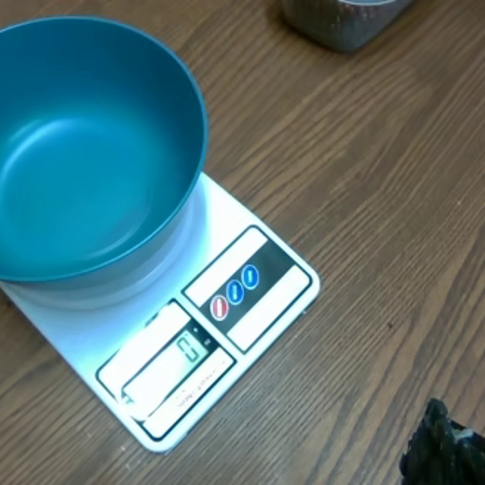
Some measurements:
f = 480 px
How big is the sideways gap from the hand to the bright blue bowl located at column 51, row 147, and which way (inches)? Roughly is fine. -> Left by 4 inches.
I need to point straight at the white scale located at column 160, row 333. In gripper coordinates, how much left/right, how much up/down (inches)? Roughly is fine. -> Left by 1 inch, then down by 4 inches.
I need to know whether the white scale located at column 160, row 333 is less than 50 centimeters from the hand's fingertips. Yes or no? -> Yes.
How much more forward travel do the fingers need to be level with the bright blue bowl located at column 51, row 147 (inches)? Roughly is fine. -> 10 inches.
